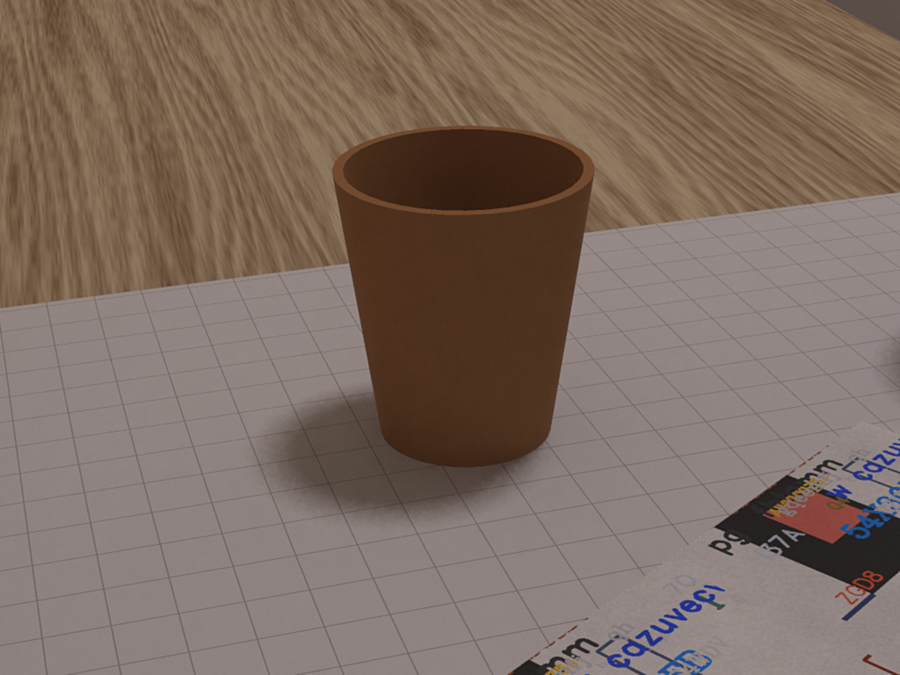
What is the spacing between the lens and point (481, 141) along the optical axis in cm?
48.4

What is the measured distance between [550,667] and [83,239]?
38.6cm

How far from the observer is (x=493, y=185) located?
48.7cm

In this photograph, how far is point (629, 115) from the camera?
2.475 feet

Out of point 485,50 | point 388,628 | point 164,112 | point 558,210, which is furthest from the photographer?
point 485,50

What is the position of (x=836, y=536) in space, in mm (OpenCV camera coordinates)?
(76, 39, 324)

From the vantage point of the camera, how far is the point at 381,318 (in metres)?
0.449

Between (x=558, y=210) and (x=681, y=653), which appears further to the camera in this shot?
(x=558, y=210)

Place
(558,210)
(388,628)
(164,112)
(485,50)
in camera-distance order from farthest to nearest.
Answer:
(485,50), (164,112), (558,210), (388,628)

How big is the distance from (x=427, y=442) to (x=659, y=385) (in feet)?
0.283

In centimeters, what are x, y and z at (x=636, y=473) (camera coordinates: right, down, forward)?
(5.3, 3.8, 46.1)

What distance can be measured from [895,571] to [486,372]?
6.25 inches

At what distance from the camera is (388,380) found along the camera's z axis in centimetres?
46.1

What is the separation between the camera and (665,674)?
0.285 m

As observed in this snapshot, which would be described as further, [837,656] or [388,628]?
[388,628]

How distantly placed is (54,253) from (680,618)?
14.82 inches

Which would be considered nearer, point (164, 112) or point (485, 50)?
point (164, 112)

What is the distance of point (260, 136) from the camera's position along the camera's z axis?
2.407 feet

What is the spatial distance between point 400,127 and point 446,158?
263 mm

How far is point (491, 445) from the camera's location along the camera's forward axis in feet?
1.516

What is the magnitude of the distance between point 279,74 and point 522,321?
1.354 ft

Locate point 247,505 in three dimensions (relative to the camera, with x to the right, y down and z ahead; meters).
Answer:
(-0.055, 0.046, 0.448)

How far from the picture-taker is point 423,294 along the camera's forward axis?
1.430ft
